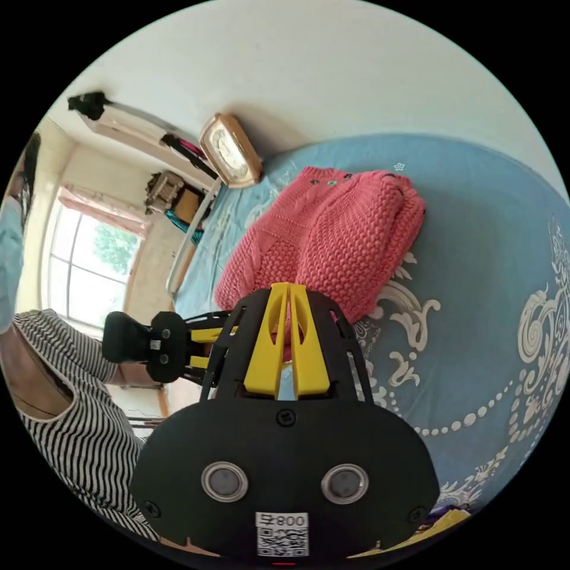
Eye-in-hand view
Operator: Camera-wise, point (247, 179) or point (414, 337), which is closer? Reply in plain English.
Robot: Looking at point (247, 179) and point (414, 337), what sits nearer the lens is point (414, 337).
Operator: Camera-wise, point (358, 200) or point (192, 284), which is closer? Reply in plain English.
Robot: Looking at point (358, 200) and point (192, 284), what sits nearer the lens is point (358, 200).
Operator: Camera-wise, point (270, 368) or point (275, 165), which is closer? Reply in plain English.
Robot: Looking at point (270, 368) and point (275, 165), what sits nearer the lens is point (270, 368).
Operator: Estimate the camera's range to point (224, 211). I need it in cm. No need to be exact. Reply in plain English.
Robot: The camera is separated from point (224, 211) by 75 centimeters.
